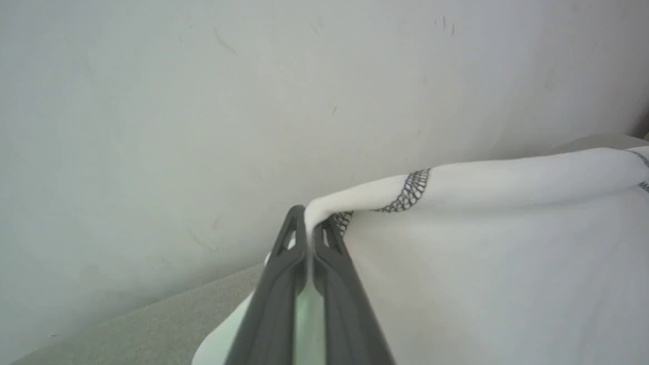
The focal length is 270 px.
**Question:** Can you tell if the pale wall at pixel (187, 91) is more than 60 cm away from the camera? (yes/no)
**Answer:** no

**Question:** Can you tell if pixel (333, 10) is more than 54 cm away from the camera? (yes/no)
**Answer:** no

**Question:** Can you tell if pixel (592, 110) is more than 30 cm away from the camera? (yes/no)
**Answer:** yes

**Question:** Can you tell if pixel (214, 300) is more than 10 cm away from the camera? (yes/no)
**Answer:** yes

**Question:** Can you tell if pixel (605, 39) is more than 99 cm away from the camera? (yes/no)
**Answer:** no

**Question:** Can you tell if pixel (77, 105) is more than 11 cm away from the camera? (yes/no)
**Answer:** yes

